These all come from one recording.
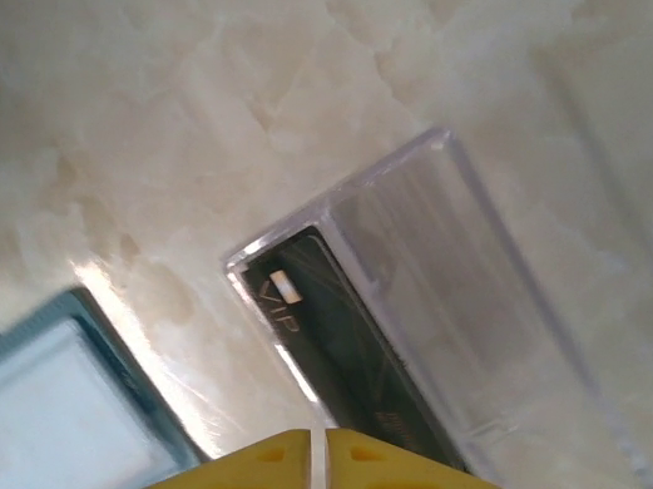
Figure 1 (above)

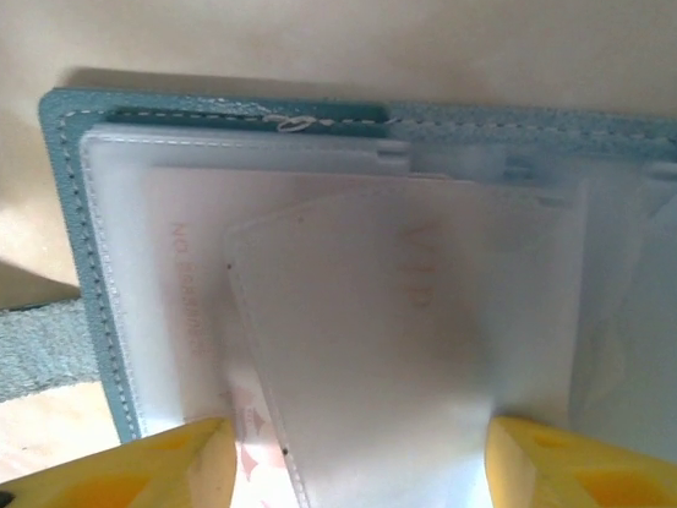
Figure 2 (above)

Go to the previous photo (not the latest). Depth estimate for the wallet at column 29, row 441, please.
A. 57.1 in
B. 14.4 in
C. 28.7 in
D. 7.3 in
D
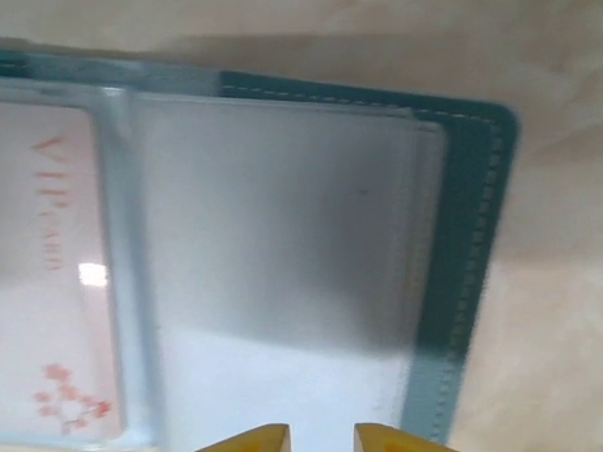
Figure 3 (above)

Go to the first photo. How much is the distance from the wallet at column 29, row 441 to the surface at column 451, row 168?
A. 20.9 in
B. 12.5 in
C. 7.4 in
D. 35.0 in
C
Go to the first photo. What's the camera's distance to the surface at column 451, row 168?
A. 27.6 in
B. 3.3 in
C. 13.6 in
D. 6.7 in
D
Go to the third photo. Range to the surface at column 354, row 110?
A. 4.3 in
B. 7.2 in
A
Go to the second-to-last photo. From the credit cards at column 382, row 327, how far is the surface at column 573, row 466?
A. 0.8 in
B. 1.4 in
B
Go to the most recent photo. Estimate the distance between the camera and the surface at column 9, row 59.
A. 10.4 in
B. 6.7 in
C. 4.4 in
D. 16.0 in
C
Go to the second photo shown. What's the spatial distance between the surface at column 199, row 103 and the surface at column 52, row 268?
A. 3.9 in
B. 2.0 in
B
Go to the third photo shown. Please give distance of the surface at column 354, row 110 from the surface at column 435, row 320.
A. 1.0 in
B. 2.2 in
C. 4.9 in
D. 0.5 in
B
